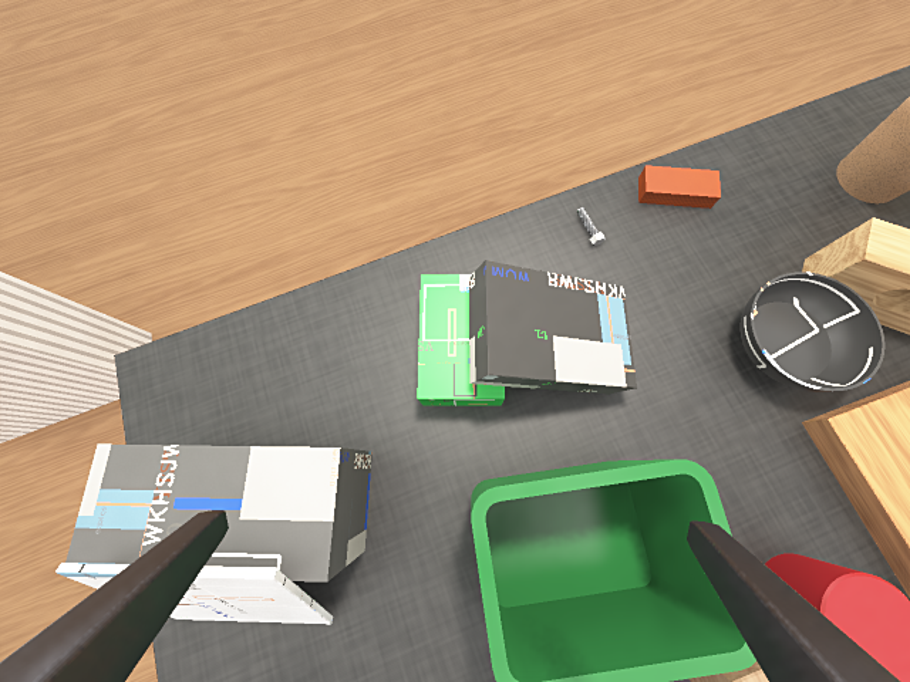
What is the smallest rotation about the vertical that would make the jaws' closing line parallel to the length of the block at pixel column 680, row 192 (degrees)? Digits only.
6
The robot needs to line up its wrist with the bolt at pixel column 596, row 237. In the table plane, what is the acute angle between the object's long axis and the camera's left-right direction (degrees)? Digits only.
68
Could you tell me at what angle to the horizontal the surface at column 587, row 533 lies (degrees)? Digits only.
0
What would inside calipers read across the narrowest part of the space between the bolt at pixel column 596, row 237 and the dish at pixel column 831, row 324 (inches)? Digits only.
4.0
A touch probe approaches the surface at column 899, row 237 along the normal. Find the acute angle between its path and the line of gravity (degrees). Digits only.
0
